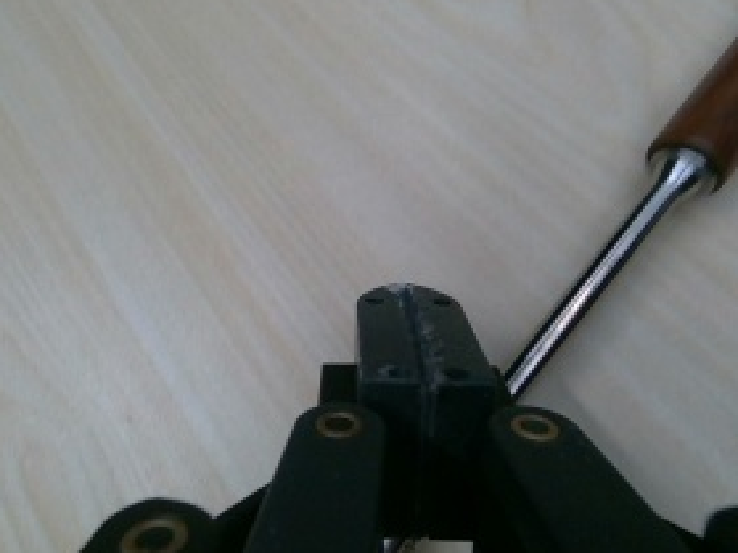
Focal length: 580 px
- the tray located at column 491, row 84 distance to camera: tray not visible
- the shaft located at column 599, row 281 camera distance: 5.0 inches
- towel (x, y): not visible
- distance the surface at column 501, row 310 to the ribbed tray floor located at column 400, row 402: no ribbed tray floor visible
